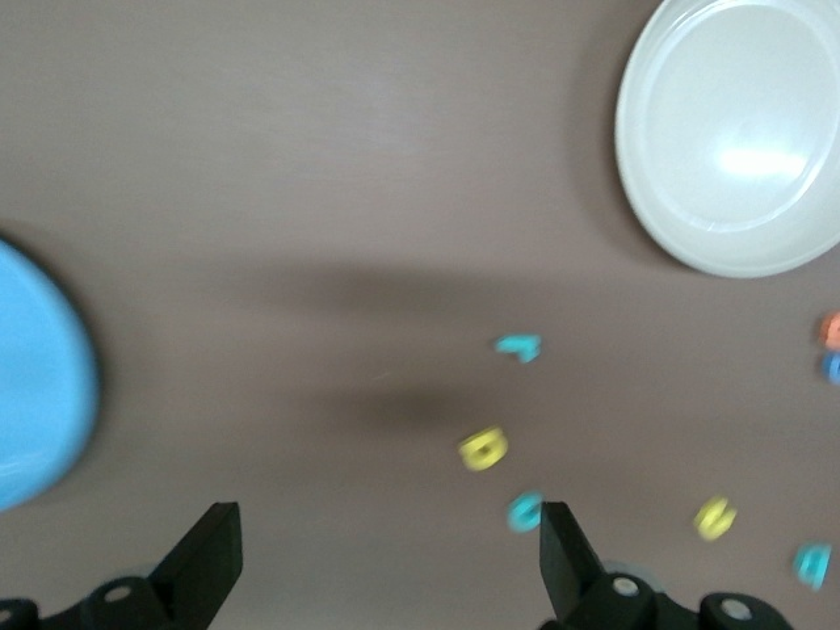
how far to the blue plate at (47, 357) from gripper tips in each direction -> Move the gripper 22.7 cm left, 2.5 cm up and 15.5 cm forward.
